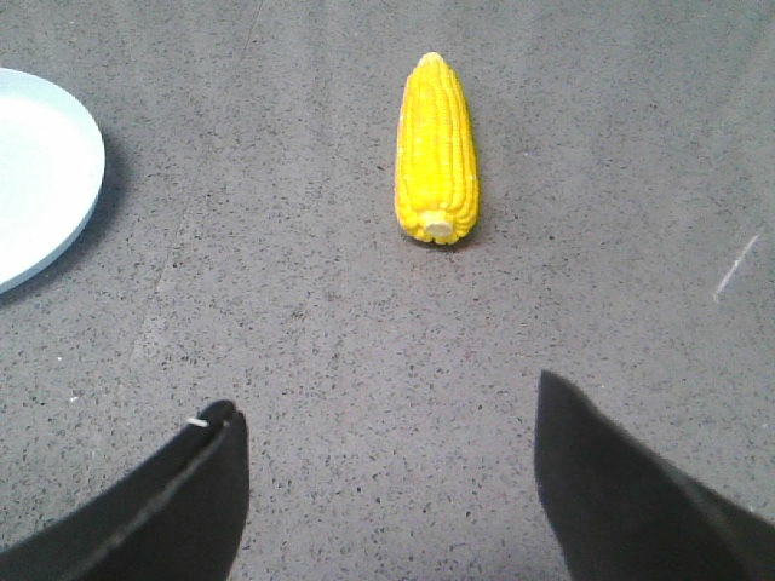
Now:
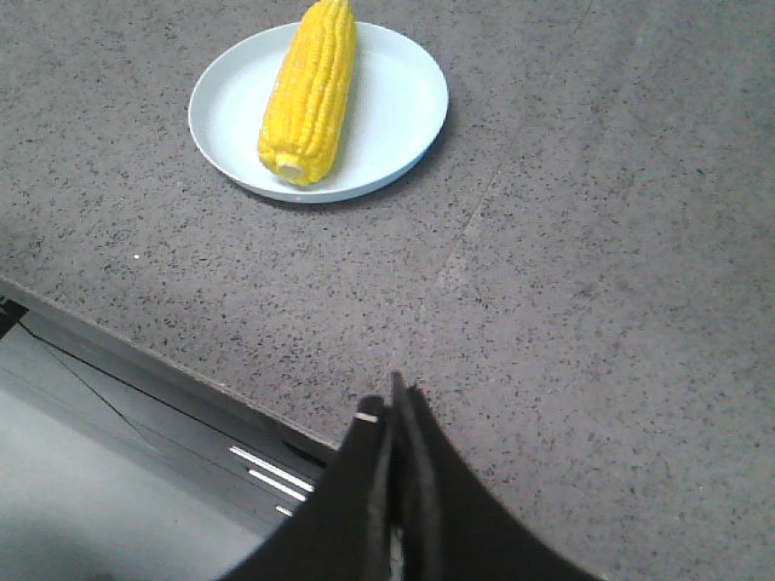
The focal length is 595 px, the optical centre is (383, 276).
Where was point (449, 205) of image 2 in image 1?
[135, 265]
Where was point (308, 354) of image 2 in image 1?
out of view
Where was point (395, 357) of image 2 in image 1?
[95, 456]
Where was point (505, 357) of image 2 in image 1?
hidden
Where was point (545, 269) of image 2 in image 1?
[251, 302]
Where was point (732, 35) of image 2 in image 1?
[383, 39]
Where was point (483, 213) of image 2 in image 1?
[175, 263]
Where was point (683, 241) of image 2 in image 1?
[377, 236]
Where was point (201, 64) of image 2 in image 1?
out of view
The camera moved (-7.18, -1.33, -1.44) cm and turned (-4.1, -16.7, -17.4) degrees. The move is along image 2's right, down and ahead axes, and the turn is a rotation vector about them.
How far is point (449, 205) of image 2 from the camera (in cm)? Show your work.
Match in image 1: (135, 265)
Lens distortion: small
Without the rotation = (135, 265) rotated by (4.1, 16.7, 17.4) degrees = (337, 181)
Disparity in x = 337 - 449 = -112 px
Pixels from centre = 337 - 383 = -46 px
Depth = (focal length * move right - pixels from centre * move ahead) / disparity = (595 * (-7.18) - (-46) * (-1.44)) / (-112) = (-4272.1 - 66.24) / (-112) = -4338.34 / (-112) = 38.7 cm
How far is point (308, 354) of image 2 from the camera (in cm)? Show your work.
Match in image 1: out of view, so can't triangulate
Depth by eye ≈ 33.6 cm
